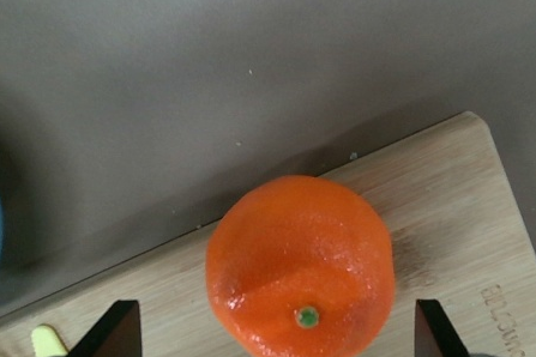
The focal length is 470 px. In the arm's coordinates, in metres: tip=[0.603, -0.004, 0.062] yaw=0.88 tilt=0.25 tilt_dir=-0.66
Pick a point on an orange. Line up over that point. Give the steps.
Orange: at (300, 278)
Going straight down, the gripper lands at: (279, 310)
Offset right in the picture: about 0.008 m
Offset up in the picture: about 0.014 m
Picture right, in the arm's axes = (cos(yaw), sin(yaw)) = (cos(0.88), sin(0.88)) = (0.637, 0.771)
Picture up, in the arm's axes = (-sin(yaw), cos(yaw)) = (-0.771, 0.637)
Move = offset right * picture right + offset up * picture up = 0.008 * (0.637, 0.771) + 0.014 * (-0.771, 0.637) = (-0.006, 0.015) m
Goal = tip + move = (0.603, -0.004) + (-0.006, 0.015) = (0.597, 0.011) m
Distance to move = sqrt((-0.006)^2 + 0.015^2) = 0.016 m
Lined up to begin with (within 0.02 m)? 0.016 < 0.02, so yes
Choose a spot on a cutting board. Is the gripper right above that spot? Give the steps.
Cutting board: at (439, 188)
Going straight down, the gripper lands at: (279, 310)
Offset right in the picture: about 0.071 m
Offset up in the picture: about 0.018 m
Picture right, in the arm's axes = (cos(yaw), sin(yaw)) = (cos(0.88), sin(0.88)) = (0.637, 0.771)
Picture up, in the arm's axes = (-sin(yaw), cos(yaw)) = (-0.771, 0.637)
Move = offset right * picture right + offset up * picture up = 0.071 * (0.637, 0.771) + 0.018 * (-0.771, 0.637) = (0.031, 0.066) m
Goal = tip + move = (0.603, -0.004) + (0.031, 0.066) = (0.634, 0.062) m
Distance to move = sqrt(0.031^2 + 0.066^2) = 0.073 m
Lined up (within 0.02 m)? 0.073 >= 0.02, so no
